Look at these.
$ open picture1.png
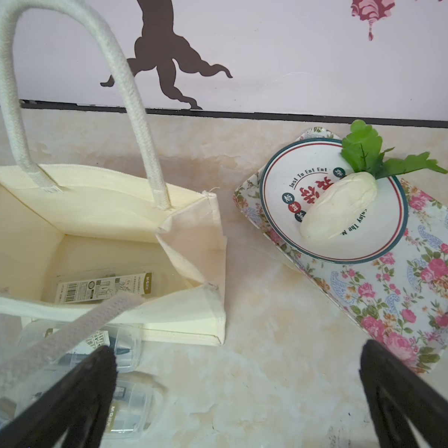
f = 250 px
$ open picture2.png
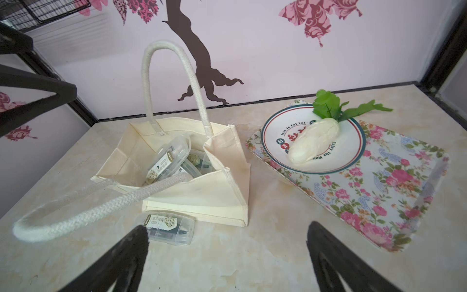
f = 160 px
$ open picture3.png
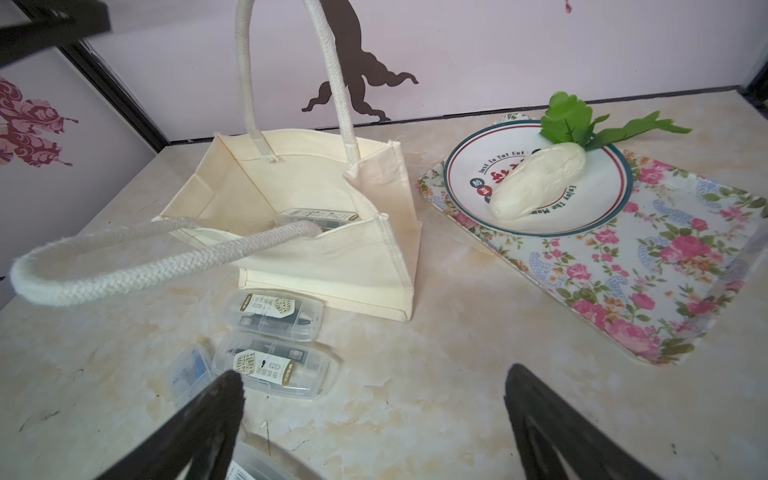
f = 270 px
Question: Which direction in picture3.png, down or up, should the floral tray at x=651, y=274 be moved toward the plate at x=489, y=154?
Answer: Up

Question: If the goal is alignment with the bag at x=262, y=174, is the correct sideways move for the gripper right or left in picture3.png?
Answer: Left

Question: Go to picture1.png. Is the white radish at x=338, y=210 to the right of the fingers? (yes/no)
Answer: Yes

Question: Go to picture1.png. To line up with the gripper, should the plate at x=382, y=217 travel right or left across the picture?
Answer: Left

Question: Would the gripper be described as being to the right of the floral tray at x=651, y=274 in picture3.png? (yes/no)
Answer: No

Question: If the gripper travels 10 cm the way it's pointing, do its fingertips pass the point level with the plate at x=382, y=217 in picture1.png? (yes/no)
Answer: No

